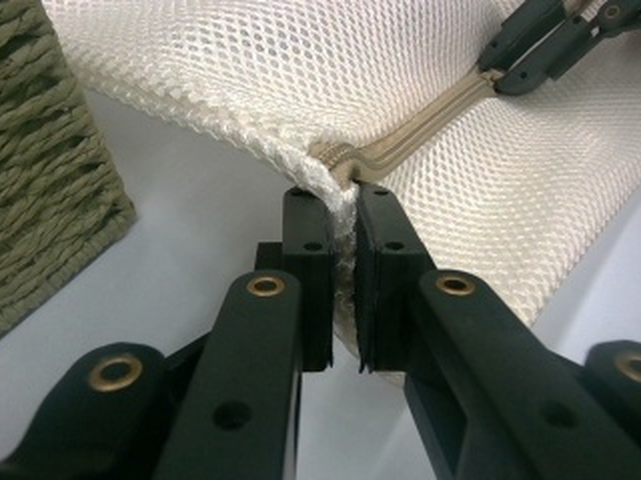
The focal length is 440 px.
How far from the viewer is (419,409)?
3.09 inches

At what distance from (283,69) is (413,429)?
0.392ft

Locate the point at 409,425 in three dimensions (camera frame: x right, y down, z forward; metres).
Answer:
(0.026, 0.055, 0.128)

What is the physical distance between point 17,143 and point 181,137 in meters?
0.083

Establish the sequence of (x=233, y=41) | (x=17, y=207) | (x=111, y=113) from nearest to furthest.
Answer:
(x=17, y=207), (x=233, y=41), (x=111, y=113)

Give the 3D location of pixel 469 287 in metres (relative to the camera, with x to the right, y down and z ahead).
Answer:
(0.026, 0.008, 0.077)

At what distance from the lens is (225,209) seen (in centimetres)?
16.3

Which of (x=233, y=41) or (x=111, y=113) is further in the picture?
(x=111, y=113)

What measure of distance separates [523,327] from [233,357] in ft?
0.143

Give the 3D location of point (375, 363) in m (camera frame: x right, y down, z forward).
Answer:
(0.011, 0.025, 0.088)

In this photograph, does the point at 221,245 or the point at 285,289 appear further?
the point at 221,245

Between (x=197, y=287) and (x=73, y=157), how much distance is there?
5.5 centimetres

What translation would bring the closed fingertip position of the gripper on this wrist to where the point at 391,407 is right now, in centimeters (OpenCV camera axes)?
(1.4, 4.4, 1.8)

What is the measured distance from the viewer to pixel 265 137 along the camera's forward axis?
0.337ft

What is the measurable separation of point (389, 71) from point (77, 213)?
0.407 feet

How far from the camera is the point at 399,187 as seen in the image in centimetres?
16.4

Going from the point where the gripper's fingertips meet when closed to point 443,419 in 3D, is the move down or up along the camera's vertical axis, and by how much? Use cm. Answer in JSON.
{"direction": "down", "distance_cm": 2.3}

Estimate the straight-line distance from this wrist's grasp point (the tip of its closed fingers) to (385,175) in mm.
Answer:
62

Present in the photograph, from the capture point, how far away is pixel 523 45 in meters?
0.191

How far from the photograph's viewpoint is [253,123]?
0.106 m

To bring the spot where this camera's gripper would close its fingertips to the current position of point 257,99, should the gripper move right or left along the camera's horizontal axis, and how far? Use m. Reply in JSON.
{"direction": "left", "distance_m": 0.026}

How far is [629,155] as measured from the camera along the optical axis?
0.630 feet

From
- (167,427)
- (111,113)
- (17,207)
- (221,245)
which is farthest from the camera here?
(111,113)

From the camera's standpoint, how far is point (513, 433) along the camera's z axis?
4.9cm

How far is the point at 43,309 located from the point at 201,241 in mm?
54

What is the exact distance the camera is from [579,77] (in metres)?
0.217

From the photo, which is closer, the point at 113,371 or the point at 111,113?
the point at 113,371
